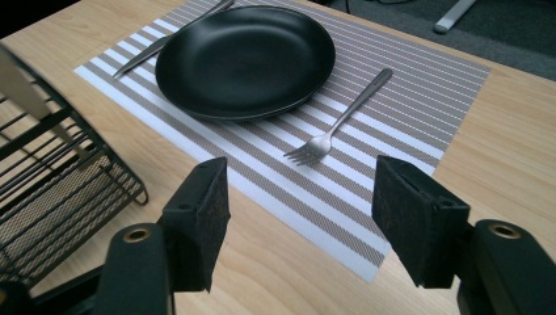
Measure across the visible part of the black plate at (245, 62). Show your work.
Actual size ≈ 20.9 cm
Edge pixels: (157, 83), (332, 44)
Size in pixels = √((332 − 157)² + (83 − 44)²) = 179 px
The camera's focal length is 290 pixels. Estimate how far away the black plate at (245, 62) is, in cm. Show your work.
Depth = focal length × actual size ÷ size in pixels = 290 × 20.9 ÷ 179 = 33.9 cm
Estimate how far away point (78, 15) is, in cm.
47.1
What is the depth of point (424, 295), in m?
0.208
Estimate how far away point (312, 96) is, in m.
0.328
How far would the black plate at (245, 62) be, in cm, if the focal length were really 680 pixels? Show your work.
Depth = focal length × actual size ÷ size in pixels = 680 × 20.9 ÷ 179 = 79.4 cm
